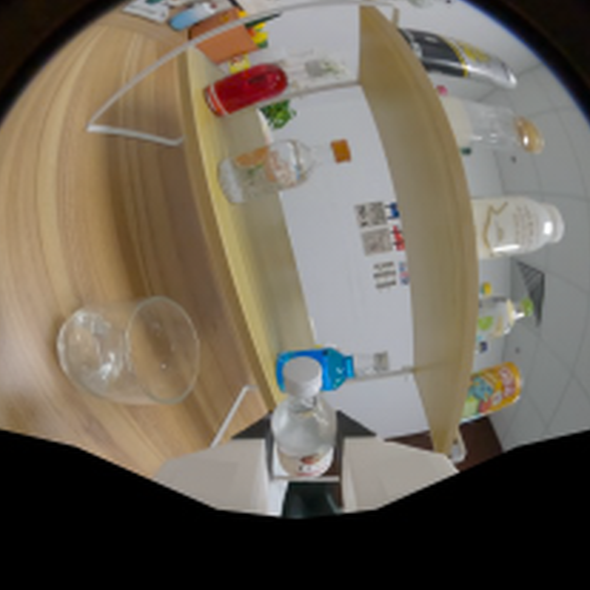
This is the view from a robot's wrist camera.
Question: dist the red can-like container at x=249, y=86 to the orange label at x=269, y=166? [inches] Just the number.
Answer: 3.1

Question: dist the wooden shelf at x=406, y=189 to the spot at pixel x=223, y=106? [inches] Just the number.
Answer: 7.9

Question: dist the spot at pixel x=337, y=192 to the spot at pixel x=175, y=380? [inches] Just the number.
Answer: 75.1

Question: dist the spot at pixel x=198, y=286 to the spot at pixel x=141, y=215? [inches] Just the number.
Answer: 5.9

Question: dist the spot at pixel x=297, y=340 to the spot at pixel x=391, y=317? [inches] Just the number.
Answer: 76.5

